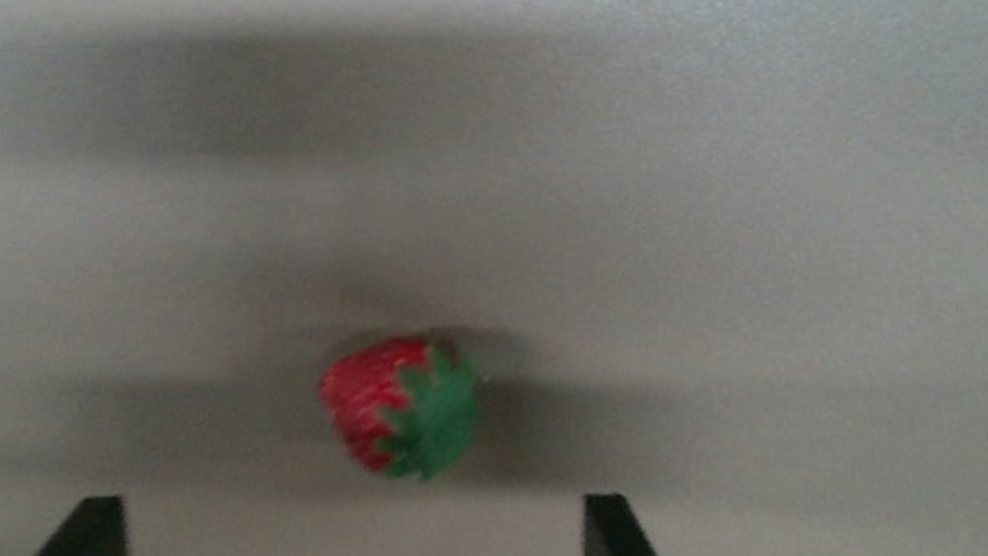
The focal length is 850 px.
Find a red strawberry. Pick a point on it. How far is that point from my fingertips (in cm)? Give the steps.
Where the fingertips would meet: at (350, 511), depth ≈ 16.4 cm
Red strawberry: at (404, 408), depth ≈ 18.9 cm
Ahead = object depth − fingertip depth = 18.9 − 16.4 = 2.5 cm
Right of the fingertips ≈ 1.0 cm
Down from the fingertips ≈ -1.4 cm
Straight-line distance = √(ahead² + right² + down²) = √(2.5² + 1.0² + (-1.4)²) = 3.0 cm
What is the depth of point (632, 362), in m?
0.201
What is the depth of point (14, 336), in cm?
21.2
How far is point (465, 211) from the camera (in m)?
0.196
